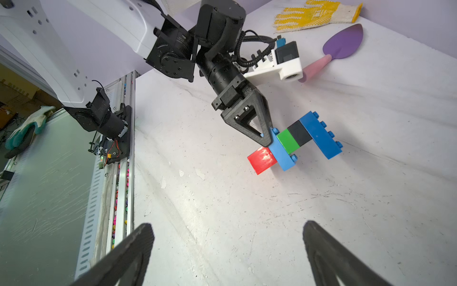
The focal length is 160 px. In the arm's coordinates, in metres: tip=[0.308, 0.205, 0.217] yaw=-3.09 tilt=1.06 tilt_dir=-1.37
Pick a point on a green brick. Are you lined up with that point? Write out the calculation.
Green brick: pixel (288, 141)
Going straight down, the gripper lands at: (259, 245)
Error right in the image ≈ 0.063 m
Error up in the image ≈ 0.121 m
Image right, in the arm's axes = (cos(yaw), sin(yaw)) = (cos(-3.09), sin(-3.09)) = (-0.999, -0.052)
Image up, in the arm's axes = (-sin(yaw), cos(yaw)) = (0.052, -0.999)
Move = error right × image right + error up × image up = 0.063 × (-0.999, -0.052) + 0.121 × (0.052, -0.999) = (-0.057, -0.124) m
New position = tip + move = (0.308, 0.205) + (-0.057, -0.124) = (0.251, 0.081) m
Length of the move = √((-0.057)² + (-0.124)²) = 0.136 m
Lined up (within 0.02 m)? 0.136 ≥ 0.02, so no
